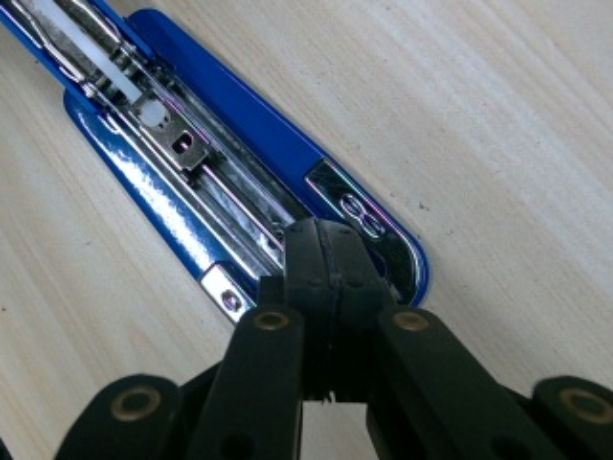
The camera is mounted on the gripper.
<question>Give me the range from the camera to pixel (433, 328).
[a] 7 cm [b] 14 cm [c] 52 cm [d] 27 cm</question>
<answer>[a]</answer>
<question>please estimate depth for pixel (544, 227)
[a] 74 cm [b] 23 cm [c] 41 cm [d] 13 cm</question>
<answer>[d]</answer>
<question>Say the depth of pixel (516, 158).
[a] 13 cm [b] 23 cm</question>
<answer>[a]</answer>
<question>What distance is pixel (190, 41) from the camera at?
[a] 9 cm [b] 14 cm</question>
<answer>[b]</answer>
